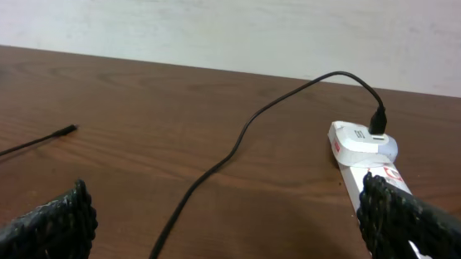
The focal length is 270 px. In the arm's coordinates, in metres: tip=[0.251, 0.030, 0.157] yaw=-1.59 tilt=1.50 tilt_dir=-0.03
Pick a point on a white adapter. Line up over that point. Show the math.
White adapter: at (362, 149)
Going straight down, the gripper lands: below the picture
Offset right in the picture ~ 0.169 m
Offset up in the picture ~ 0.186 m
Picture right, in the arm's axes = (cos(yaw), sin(yaw)) = (cos(-1.59), sin(-1.59)) = (-0.019, -1.000)
Picture up, in the arm's axes = (-sin(yaw), cos(yaw)) = (1.000, -0.019)
Move = offset right * picture right + offset up * picture up = 0.169 * (-0.019, -1.000) + 0.186 * (1.000, -0.019) = (0.183, -0.173) m
Target = tip + move = (0.251, 0.030) + (0.183, -0.173) = (0.434, -0.143) m
Distance to move = sqrt(0.183**2 + (-0.173)**2) = 0.252 m
Lined up to begin with (within 0.02 m)? 0.252 >= 0.02, so no
